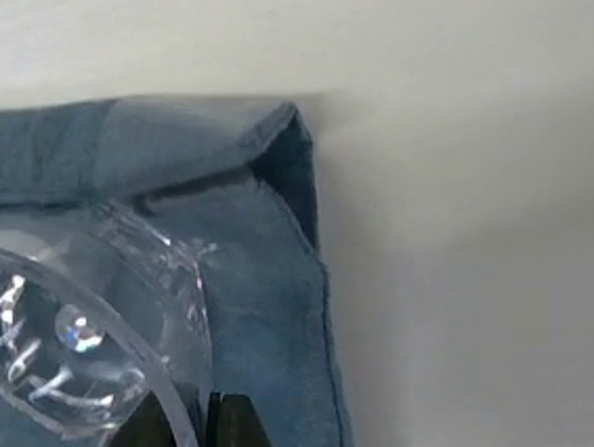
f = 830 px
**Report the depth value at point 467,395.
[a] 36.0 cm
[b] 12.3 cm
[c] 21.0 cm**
c

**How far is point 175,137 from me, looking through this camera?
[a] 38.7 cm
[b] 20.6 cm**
b

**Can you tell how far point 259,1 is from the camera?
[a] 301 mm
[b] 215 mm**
b

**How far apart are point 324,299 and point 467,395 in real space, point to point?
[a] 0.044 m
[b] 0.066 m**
a

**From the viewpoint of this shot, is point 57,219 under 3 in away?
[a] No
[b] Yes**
a

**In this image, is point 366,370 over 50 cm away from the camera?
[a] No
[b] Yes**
a

